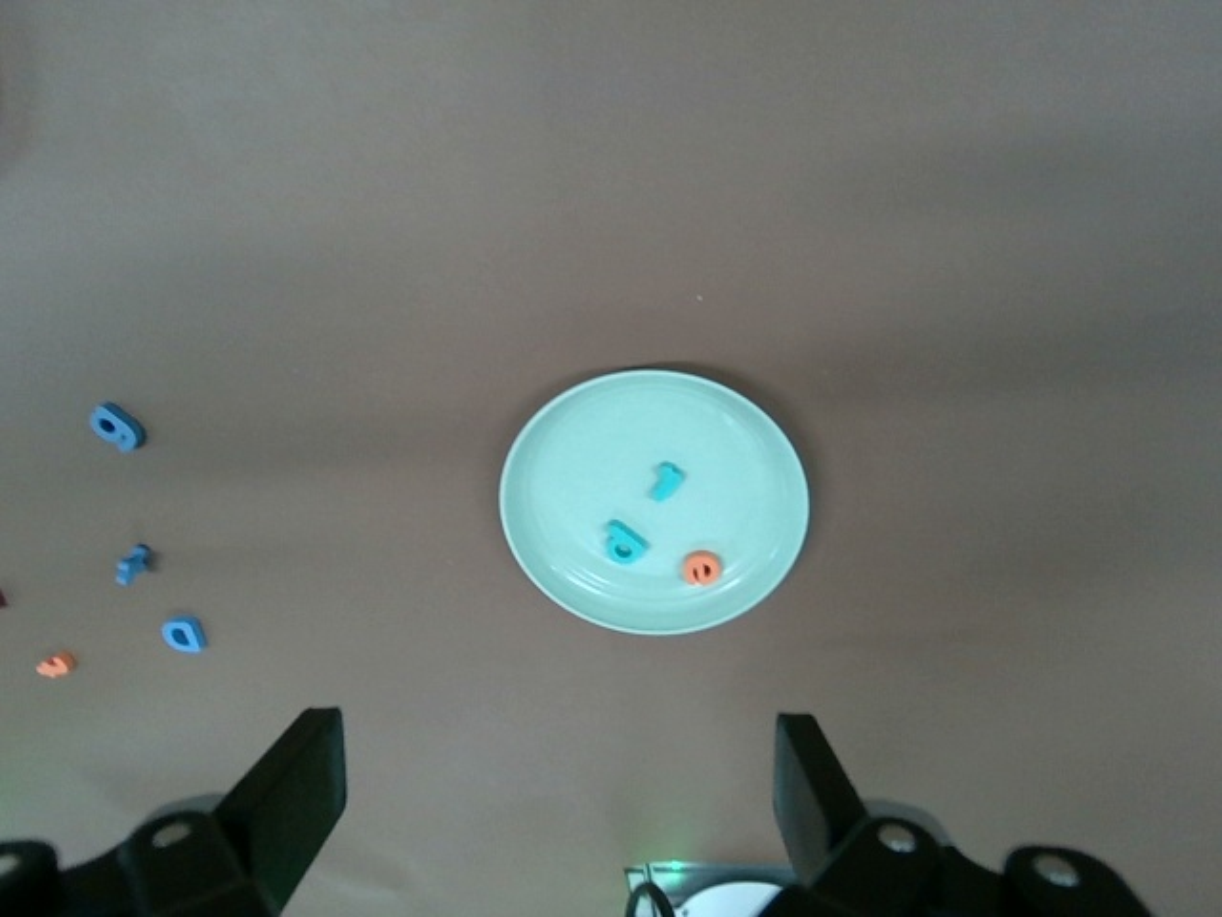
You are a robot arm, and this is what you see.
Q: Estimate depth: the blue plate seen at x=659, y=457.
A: That's 482 millimetres.
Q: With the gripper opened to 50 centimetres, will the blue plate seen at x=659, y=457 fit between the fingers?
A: Yes
